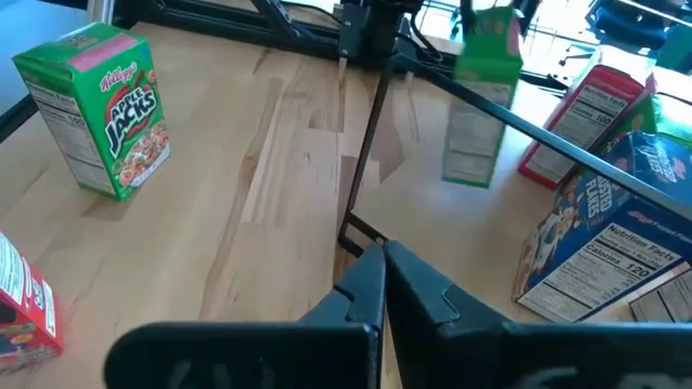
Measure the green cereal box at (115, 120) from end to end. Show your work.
Real size ≈ 12.5 cm
Edges: (70, 33), (146, 178)
Size in pixels = √((146 − 70)² + (178 − 33)²) = 164 px
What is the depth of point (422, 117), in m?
0.49
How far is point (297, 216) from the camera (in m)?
0.33
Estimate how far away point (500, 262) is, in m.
0.29
